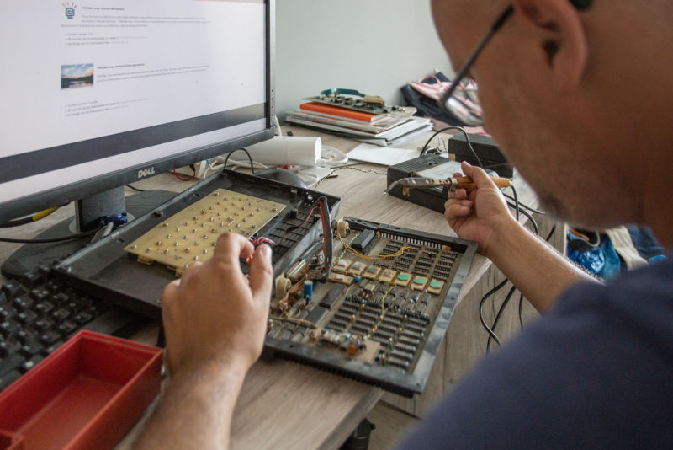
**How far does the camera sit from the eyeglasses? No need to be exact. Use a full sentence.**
By my estimate, the eyeglasses are 71cm from the camera.

